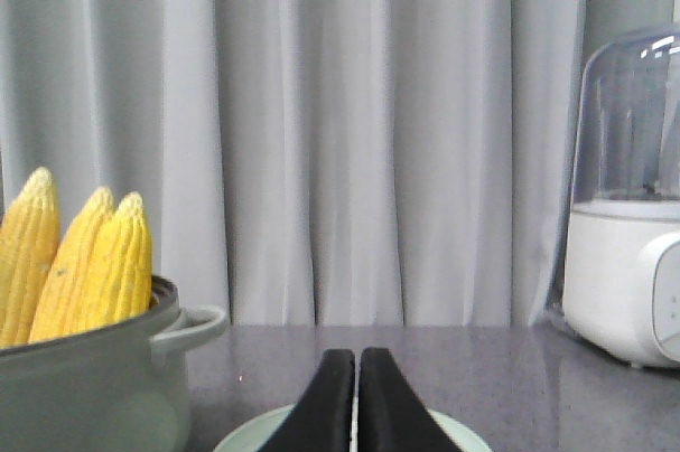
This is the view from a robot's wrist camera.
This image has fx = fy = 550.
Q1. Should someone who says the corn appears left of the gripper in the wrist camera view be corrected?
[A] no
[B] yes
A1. [A]

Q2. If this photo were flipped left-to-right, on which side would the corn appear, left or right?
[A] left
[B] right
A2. [B]

